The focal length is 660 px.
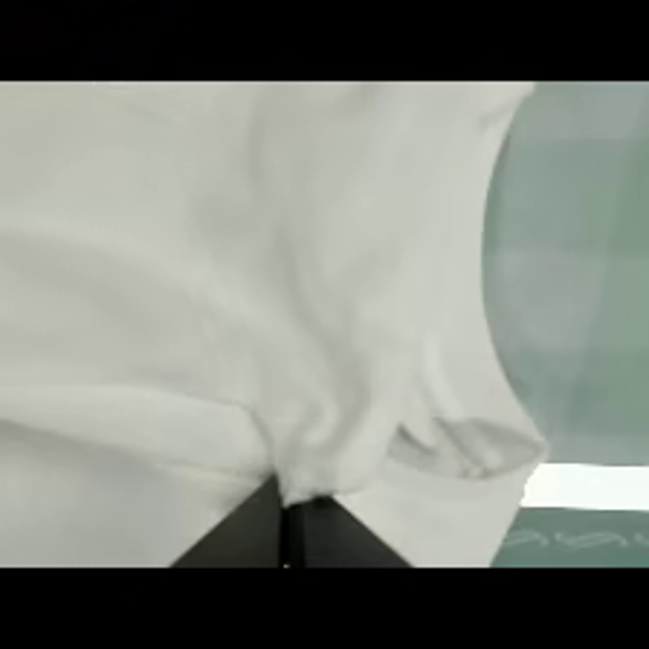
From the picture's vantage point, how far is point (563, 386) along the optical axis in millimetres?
276

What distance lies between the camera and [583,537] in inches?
12.49

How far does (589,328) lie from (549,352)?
0.017 metres

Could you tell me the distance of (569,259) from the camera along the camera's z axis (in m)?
0.247

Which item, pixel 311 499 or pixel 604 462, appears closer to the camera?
pixel 311 499

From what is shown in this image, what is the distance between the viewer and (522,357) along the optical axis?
0.887 ft

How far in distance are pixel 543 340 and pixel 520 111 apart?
0.089 meters

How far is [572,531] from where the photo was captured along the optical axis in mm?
316

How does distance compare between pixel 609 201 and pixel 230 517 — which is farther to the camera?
pixel 609 201

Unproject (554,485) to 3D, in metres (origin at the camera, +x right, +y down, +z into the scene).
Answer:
(0.124, 0.057, 0.302)

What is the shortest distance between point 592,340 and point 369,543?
167 mm

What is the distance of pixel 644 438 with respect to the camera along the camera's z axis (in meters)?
0.289

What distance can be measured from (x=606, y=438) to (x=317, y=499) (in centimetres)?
17.7

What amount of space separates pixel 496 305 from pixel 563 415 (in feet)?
0.204

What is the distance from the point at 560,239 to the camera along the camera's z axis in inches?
9.68

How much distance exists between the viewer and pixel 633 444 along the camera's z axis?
29.0cm

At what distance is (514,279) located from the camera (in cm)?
25.4

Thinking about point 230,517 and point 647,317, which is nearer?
point 230,517

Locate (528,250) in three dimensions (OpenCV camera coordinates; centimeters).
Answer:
(9.2, -4.1, 24.8)

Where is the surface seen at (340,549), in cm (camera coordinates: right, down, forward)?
(1.2, 4.0, 13.9)

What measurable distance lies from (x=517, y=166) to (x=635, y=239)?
0.052 m
